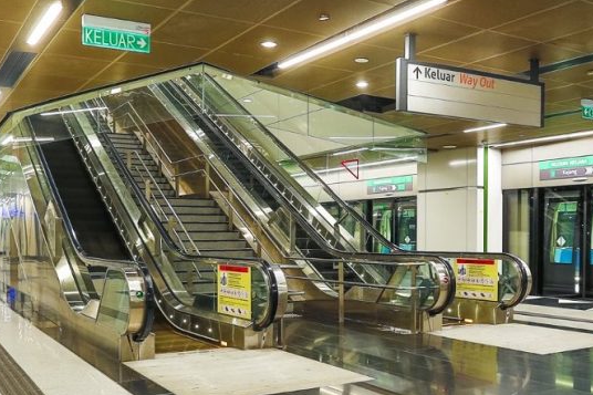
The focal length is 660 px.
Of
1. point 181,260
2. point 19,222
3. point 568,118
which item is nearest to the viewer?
point 181,260

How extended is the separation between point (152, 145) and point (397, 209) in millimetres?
5850

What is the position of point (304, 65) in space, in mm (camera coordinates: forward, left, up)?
(7309, -95, 1460)

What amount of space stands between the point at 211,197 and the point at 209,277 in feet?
14.3

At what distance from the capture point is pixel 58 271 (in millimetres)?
9220

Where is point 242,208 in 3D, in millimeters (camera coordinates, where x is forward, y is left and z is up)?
(11105, 882, -177)

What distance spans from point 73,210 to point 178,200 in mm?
1690

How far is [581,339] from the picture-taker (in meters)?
7.54

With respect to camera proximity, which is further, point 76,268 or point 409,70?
point 76,268

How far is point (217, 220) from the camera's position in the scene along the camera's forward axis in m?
11.2

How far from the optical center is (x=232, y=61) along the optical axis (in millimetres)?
7129

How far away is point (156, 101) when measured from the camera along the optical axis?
496 inches

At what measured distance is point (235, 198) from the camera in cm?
1126

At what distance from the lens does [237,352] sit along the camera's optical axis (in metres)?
6.66

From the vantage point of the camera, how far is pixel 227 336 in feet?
23.2

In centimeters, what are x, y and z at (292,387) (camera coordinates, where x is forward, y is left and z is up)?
(513, 2, -145)

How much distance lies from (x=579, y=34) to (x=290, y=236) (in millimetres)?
5802

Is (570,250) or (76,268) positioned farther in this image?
(570,250)

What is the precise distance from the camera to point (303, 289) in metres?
10.1

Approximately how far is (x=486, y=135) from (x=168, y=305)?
254 inches

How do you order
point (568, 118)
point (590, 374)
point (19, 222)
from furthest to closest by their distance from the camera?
1. point (19, 222)
2. point (568, 118)
3. point (590, 374)

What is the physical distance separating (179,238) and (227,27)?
480 cm

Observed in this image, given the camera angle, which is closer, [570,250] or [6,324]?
[6,324]
